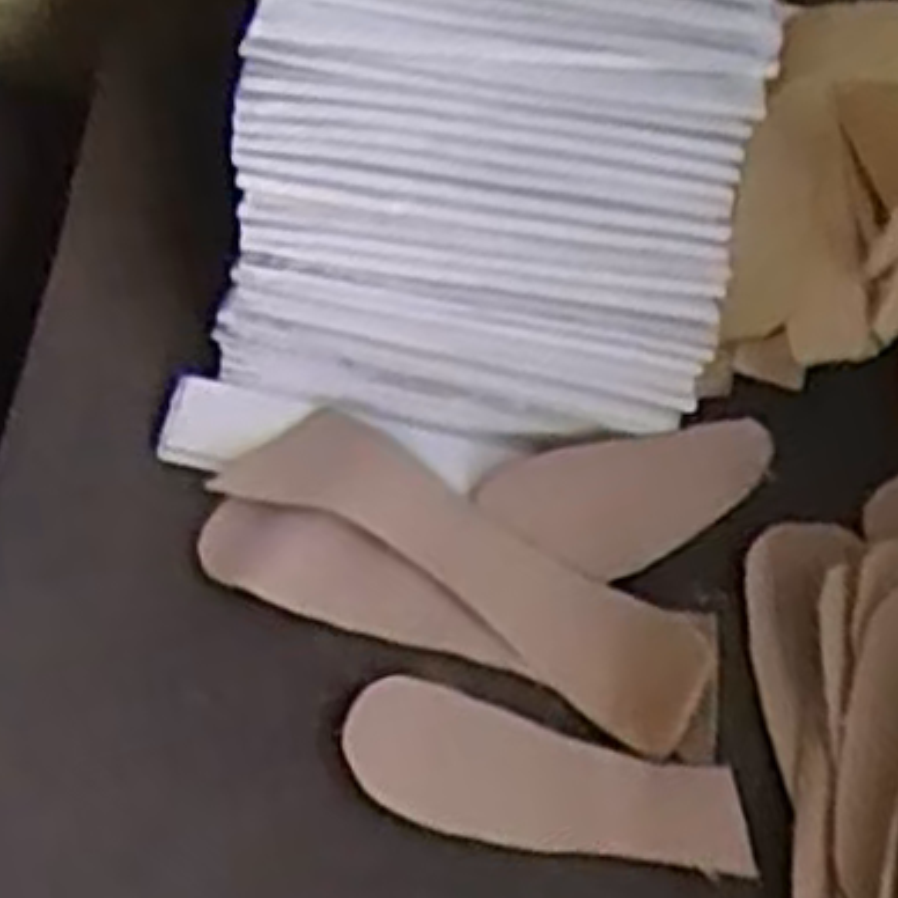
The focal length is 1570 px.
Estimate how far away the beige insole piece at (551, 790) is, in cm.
32.7
